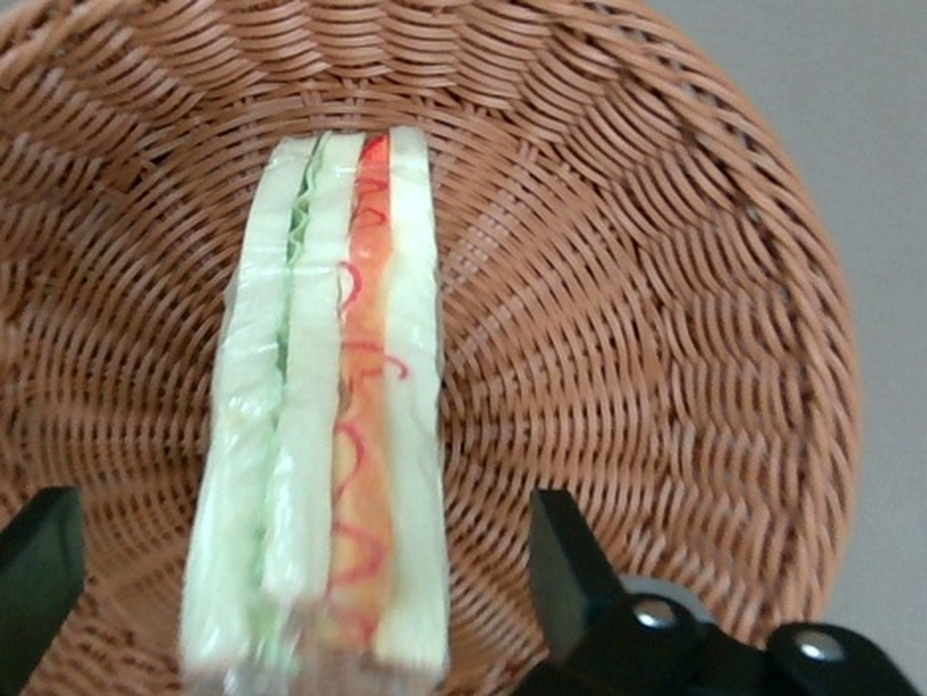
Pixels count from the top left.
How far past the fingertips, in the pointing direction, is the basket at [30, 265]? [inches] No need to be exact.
4 inches forward.
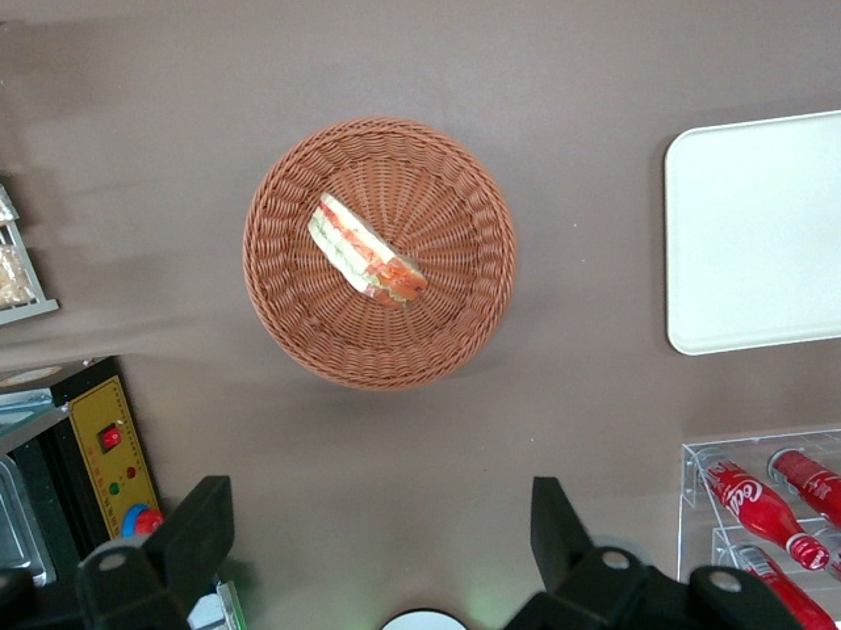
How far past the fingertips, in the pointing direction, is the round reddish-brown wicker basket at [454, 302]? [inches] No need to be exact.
18 inches forward.
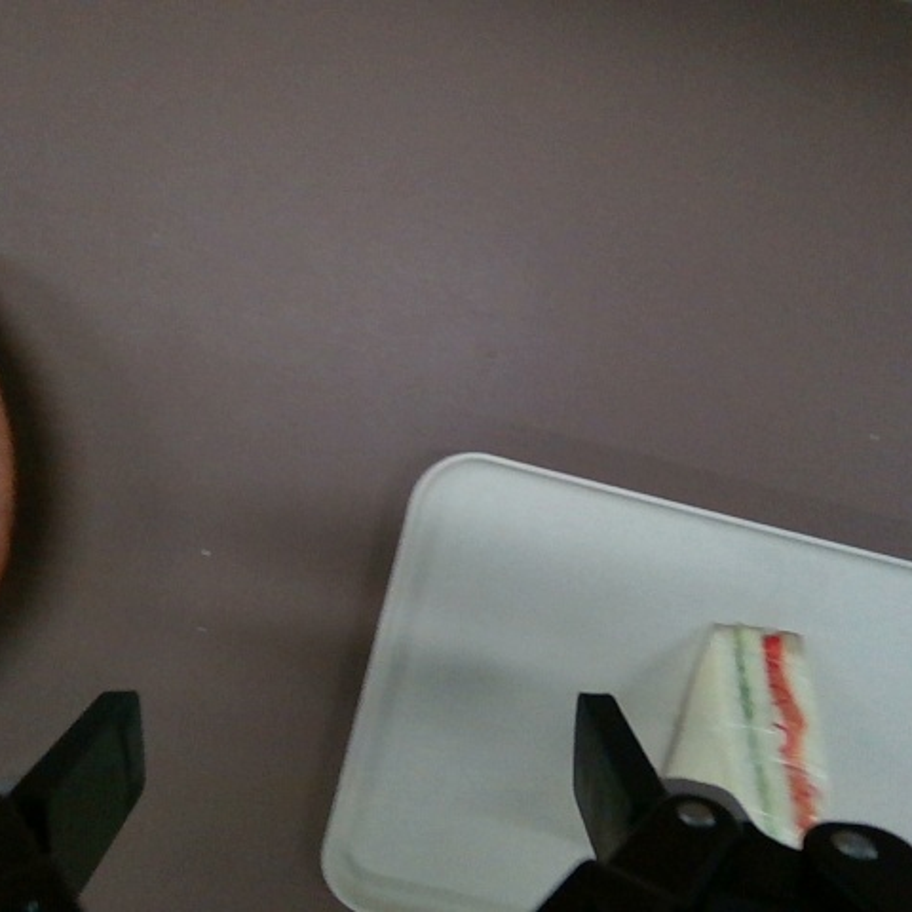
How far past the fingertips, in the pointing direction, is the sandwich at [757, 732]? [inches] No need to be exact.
6 inches forward.
